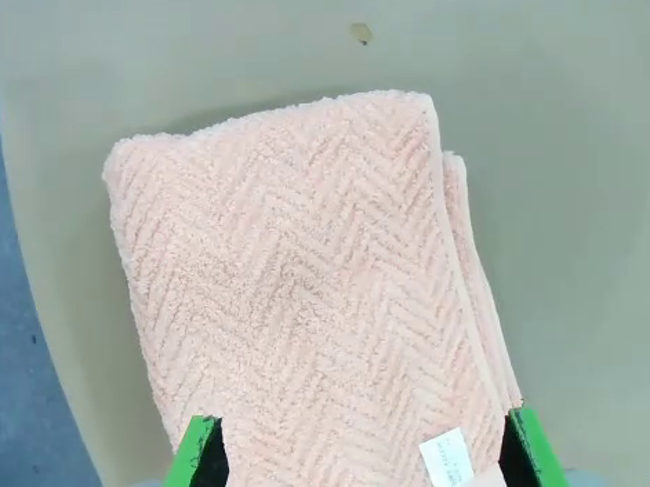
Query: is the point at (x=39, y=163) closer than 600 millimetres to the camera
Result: Yes
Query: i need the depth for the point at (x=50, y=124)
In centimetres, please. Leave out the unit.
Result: 26.9
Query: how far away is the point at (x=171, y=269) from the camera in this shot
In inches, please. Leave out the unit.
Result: 9.3
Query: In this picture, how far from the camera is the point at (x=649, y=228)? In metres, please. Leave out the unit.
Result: 0.430
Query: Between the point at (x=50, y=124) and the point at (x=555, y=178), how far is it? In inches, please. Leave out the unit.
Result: 15.1
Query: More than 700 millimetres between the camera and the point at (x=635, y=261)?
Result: No
